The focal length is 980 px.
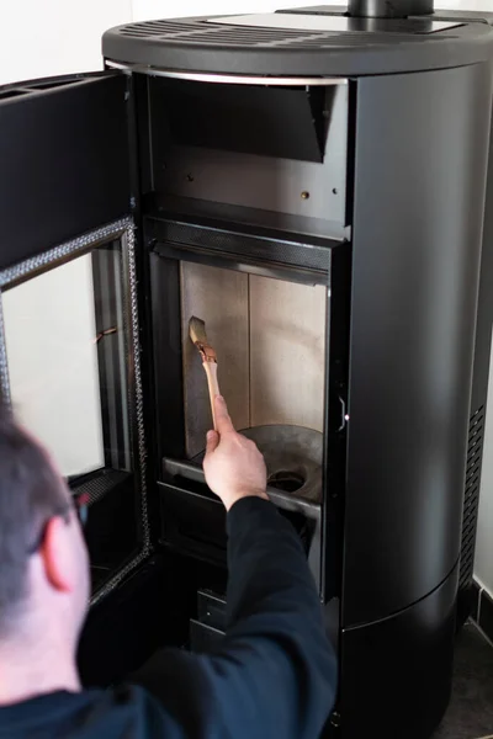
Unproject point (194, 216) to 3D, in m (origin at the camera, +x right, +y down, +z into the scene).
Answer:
(-0.07, -0.20, 1.25)

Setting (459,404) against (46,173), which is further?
(459,404)

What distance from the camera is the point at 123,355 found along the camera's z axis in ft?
4.40

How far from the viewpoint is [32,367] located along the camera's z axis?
4.10 ft

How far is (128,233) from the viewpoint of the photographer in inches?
49.8

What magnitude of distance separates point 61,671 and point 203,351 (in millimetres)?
636

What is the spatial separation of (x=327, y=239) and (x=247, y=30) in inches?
12.2

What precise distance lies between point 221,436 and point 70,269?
0.28 m

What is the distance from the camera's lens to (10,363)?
3.73 feet

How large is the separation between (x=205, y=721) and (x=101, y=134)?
2.25 ft

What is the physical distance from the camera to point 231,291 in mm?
1418

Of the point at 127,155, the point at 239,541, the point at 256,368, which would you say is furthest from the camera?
the point at 256,368

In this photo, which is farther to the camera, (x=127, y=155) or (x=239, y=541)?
(x=127, y=155)

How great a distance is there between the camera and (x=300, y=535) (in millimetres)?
1280

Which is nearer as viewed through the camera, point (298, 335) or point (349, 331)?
point (349, 331)

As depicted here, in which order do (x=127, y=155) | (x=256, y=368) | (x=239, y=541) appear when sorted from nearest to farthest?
(x=239, y=541), (x=127, y=155), (x=256, y=368)

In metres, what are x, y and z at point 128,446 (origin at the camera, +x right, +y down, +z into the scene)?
(-0.17, 0.11, 1.39)

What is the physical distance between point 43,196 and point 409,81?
1.39ft

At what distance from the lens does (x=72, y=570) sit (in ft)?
2.54

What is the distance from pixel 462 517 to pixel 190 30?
0.84 metres

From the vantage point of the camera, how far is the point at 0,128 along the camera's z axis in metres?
0.99

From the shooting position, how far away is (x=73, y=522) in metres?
0.80

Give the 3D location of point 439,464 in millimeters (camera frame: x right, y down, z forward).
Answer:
(259, 128, 1309)
